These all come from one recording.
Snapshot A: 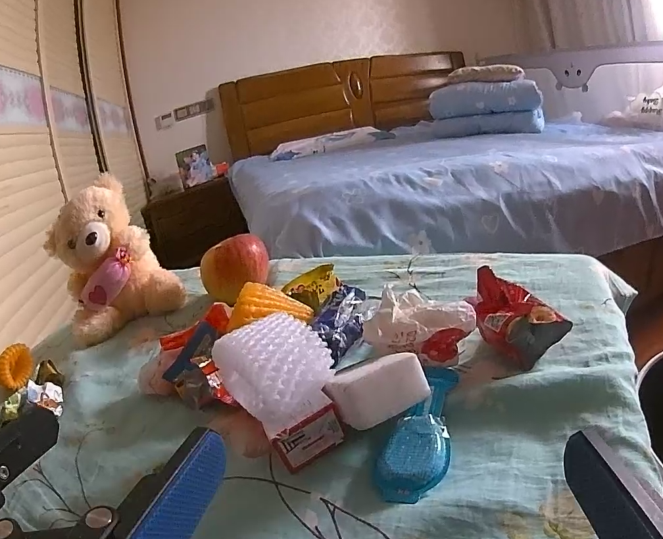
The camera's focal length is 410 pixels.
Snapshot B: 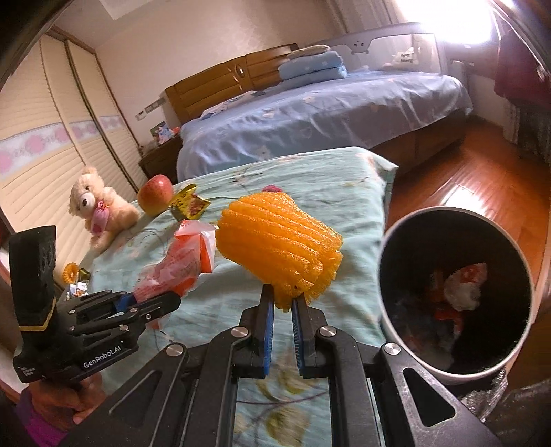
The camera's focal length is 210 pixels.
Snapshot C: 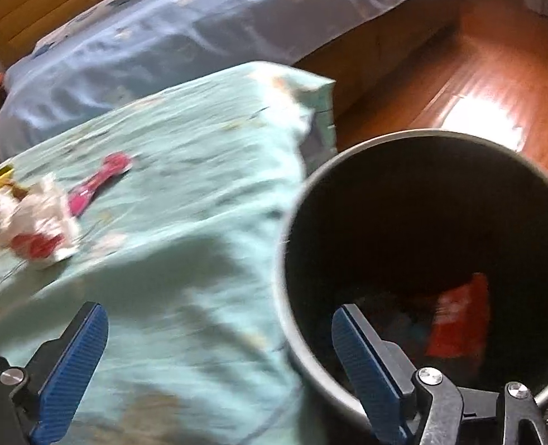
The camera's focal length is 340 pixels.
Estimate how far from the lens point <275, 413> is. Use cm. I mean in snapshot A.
About 22 centimeters from the camera.
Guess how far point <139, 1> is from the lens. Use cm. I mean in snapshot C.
It's roughly 138 centimeters from the lens.
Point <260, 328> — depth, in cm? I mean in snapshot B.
8 centimeters from the camera.
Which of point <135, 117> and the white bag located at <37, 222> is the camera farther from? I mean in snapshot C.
The farther one is point <135, 117>.
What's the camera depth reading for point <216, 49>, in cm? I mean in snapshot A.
Its depth is about 224 centimeters.
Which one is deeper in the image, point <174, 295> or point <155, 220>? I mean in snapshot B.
The more distant is point <155, 220>.
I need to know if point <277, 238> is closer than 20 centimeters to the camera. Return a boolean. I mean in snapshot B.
true
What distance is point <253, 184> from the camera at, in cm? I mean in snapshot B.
That's 35 centimeters.
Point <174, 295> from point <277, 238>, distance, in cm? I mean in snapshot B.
My estimate is 12 centimeters.
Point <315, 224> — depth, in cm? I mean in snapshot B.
Roughly 12 centimeters.
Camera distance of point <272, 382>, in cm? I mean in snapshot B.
Point <272, 382> sits about 13 centimeters away.
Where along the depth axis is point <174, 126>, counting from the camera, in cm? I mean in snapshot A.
It's roughly 231 centimeters from the lens.
